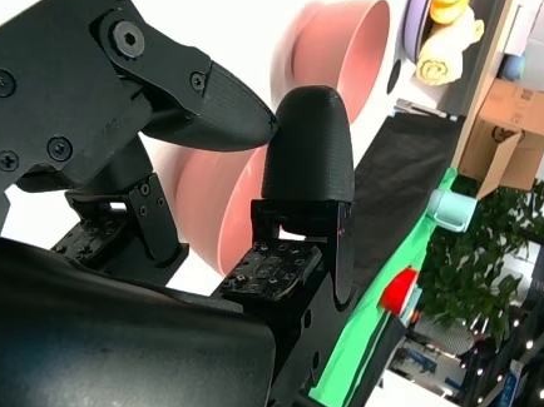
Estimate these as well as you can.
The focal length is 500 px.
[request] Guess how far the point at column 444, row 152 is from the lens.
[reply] 1079 millimeters
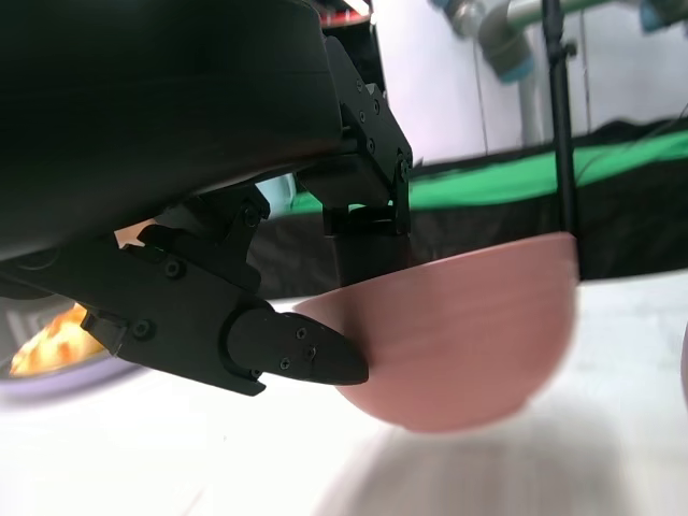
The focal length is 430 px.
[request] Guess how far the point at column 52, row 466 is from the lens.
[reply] 284 millimeters
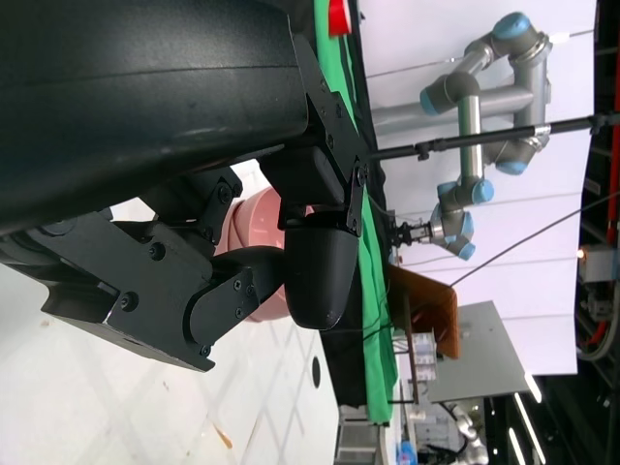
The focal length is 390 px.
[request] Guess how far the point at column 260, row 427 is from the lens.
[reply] 469 millimeters
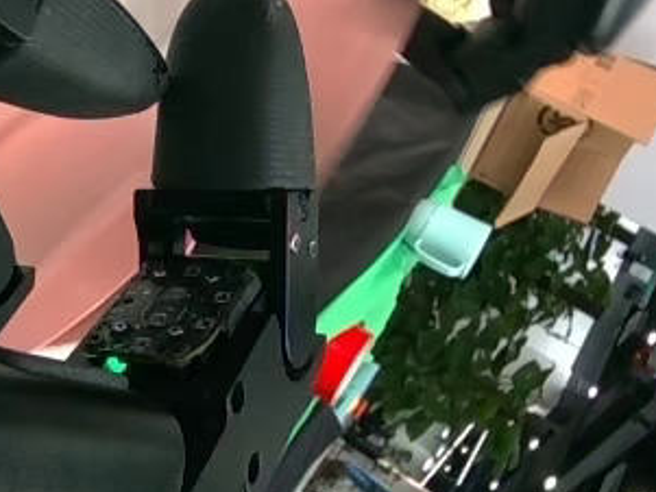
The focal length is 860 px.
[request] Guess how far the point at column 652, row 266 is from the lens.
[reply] 5208 millimeters
